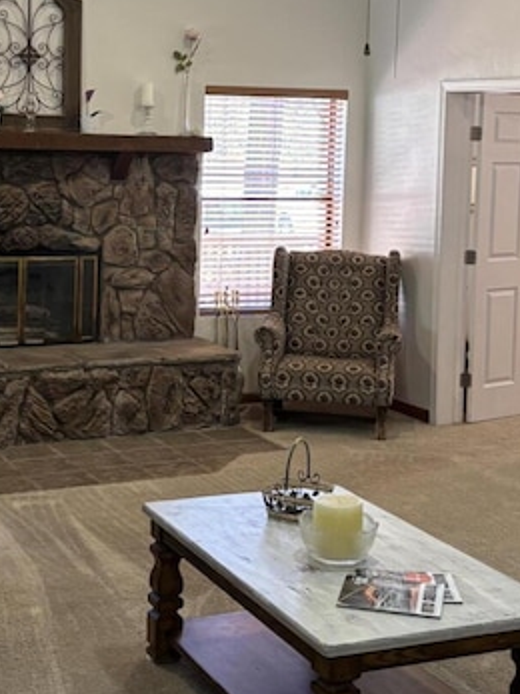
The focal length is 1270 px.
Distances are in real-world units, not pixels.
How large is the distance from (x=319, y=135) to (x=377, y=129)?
1.16 feet

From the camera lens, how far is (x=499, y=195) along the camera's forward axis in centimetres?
723

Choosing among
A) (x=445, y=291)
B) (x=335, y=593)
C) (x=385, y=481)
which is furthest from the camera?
(x=445, y=291)

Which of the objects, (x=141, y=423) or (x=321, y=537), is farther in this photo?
(x=141, y=423)

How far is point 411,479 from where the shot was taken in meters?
6.10

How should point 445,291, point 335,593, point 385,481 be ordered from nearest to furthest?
point 335,593 < point 385,481 < point 445,291

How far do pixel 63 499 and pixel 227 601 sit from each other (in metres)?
1.34

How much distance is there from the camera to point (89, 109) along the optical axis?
6845 millimetres

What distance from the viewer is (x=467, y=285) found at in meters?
7.23

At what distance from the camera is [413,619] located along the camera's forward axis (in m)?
3.03

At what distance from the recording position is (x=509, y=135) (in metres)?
7.21

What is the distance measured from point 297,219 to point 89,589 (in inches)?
146

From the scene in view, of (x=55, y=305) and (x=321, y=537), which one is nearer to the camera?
(x=321, y=537)

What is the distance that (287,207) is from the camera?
763 centimetres

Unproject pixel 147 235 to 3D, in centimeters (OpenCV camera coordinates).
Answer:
(-64, -63, 710)

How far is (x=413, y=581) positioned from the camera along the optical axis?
3.26 m

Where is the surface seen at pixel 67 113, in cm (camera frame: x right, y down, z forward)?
(-105, -127, 677)

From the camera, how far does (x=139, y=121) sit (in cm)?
700

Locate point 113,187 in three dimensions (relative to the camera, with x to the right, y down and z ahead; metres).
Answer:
(-0.82, -0.89, 6.96)

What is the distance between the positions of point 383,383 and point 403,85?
180 cm

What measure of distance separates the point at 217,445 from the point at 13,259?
1.47 metres

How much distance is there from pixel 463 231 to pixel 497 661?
359cm

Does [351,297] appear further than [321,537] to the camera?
Yes
